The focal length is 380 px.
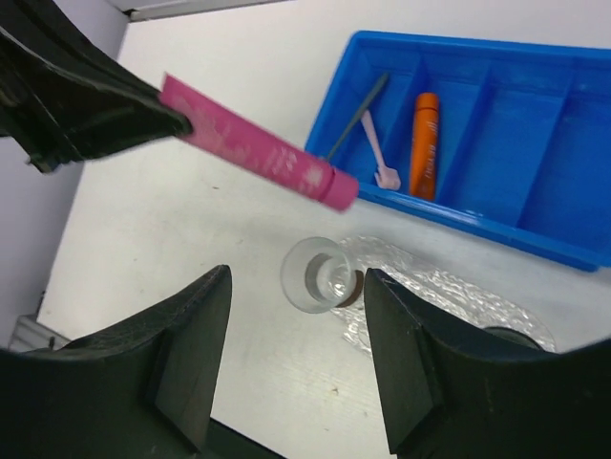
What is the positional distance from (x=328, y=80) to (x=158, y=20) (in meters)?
0.486

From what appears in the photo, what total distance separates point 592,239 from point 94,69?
477 millimetres

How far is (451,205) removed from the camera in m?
0.461

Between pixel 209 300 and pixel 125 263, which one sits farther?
pixel 125 263

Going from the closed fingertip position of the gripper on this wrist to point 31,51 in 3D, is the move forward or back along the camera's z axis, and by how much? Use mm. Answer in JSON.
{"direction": "forward", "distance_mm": 62}

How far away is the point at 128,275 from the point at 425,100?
1.935ft

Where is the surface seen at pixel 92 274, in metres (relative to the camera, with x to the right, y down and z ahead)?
(-0.426, 0.094, 0.751)

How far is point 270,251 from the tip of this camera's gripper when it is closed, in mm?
426

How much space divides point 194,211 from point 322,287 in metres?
0.302

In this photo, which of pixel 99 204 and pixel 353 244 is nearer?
pixel 353 244

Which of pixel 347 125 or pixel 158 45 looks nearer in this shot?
pixel 347 125

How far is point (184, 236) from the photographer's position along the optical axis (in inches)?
25.92

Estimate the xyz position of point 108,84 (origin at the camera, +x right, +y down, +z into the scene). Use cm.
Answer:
(-12.2, -9.0, 23.3)

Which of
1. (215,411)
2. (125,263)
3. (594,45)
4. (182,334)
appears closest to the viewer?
(182,334)

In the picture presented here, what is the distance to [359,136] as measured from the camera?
0.537m

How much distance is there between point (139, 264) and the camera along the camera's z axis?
2.280ft

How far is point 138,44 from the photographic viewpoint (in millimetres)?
837

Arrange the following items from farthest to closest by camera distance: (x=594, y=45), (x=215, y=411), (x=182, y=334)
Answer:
(x=215, y=411), (x=594, y=45), (x=182, y=334)

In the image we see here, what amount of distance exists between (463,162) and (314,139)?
187mm

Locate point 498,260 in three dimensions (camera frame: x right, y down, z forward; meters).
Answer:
(0.225, 0.037, 0.431)

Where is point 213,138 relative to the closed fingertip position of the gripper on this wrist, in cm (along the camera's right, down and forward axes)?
(-5.8, -7.9, 10.3)

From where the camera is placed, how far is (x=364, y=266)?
0.497 m

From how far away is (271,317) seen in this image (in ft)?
1.799

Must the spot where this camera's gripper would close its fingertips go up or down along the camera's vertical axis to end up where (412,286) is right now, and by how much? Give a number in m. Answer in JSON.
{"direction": "down", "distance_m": 0.054}

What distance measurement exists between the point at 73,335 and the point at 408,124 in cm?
73.1

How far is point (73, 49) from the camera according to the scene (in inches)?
9.14

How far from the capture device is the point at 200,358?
0.105 metres
